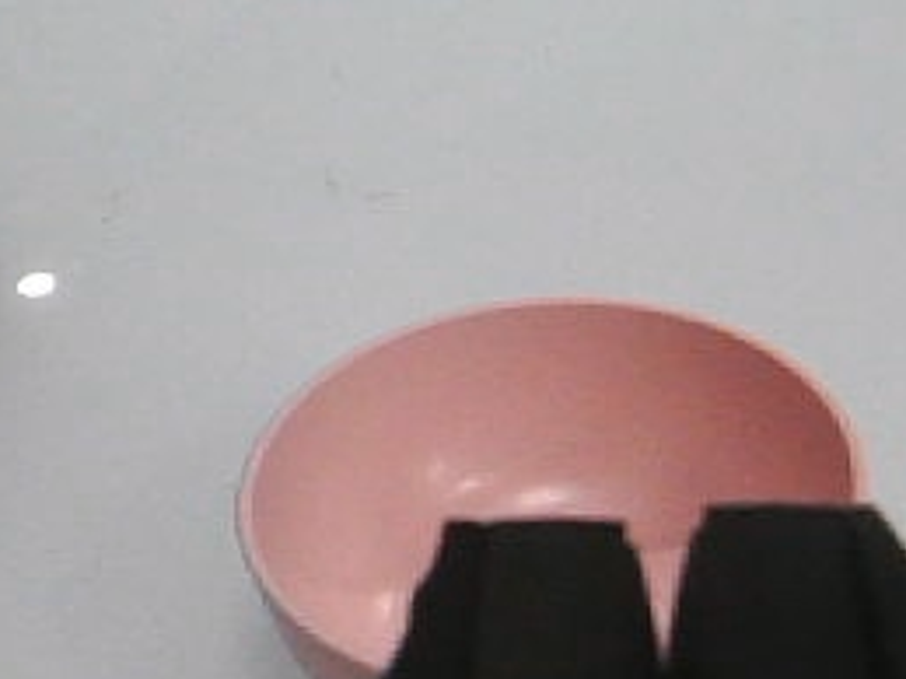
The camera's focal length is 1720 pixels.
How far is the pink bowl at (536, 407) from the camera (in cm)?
39.4
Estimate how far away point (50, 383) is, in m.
0.501
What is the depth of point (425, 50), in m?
0.705
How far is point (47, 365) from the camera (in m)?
0.510
